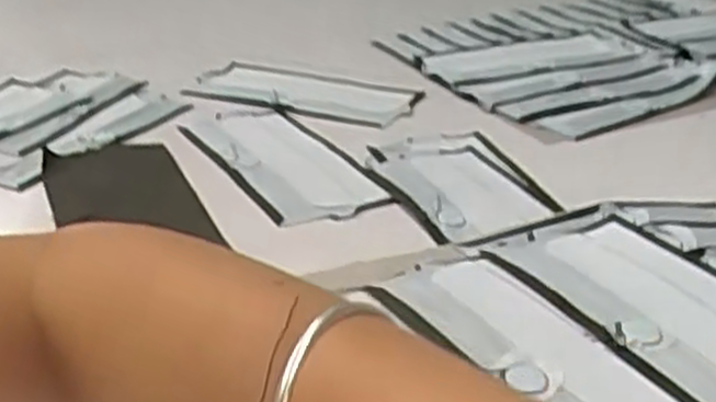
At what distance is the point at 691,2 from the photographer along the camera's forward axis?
1.095 meters

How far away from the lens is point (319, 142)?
763 mm

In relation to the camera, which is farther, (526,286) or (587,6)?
(587,6)

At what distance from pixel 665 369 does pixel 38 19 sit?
111.1 cm

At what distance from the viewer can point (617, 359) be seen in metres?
0.446

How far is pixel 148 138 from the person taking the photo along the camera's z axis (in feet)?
2.434

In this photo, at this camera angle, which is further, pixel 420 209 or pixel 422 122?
pixel 422 122

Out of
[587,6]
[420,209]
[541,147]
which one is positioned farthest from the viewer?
[587,6]

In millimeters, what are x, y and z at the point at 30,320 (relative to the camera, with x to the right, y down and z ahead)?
(-111, 40, 295)

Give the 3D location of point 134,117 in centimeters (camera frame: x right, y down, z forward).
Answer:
(-20.0, -7.5, 78.0)

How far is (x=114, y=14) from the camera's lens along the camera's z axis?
127.5cm

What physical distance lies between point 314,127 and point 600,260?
0.353 metres

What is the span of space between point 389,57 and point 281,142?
0.270m

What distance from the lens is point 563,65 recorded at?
912 mm

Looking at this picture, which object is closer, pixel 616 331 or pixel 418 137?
pixel 616 331

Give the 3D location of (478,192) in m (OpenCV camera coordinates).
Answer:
(0.092, -0.007, 0.668)

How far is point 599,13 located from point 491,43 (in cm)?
19.5

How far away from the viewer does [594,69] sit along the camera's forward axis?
90.3 centimetres

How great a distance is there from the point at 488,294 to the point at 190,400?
0.260m

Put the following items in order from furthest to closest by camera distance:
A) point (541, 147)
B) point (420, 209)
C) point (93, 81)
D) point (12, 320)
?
point (93, 81)
point (541, 147)
point (420, 209)
point (12, 320)

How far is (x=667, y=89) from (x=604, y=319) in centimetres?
47.3

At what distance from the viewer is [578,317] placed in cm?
47.2

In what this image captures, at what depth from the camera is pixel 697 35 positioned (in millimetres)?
982
